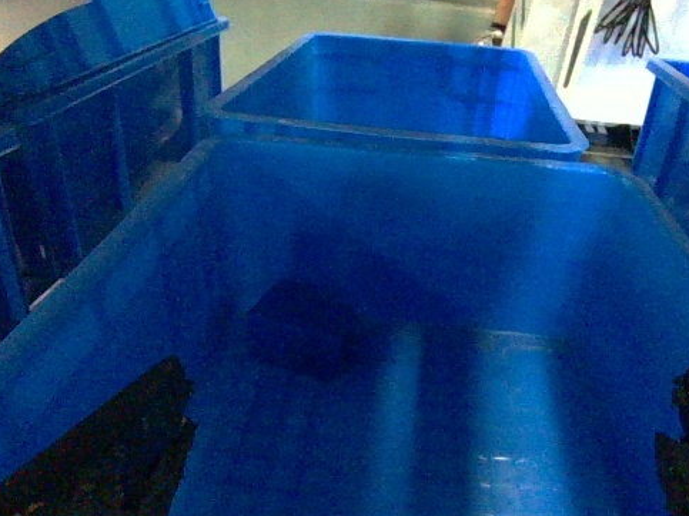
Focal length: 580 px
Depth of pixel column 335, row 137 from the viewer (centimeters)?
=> 45.5 cm
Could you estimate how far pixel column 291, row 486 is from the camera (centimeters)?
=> 36.6 cm
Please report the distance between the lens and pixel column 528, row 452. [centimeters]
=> 38.7 cm
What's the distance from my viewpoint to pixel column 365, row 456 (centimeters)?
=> 38.5 cm
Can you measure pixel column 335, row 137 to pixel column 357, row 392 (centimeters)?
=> 19.6 cm
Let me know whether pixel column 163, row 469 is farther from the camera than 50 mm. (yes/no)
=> yes
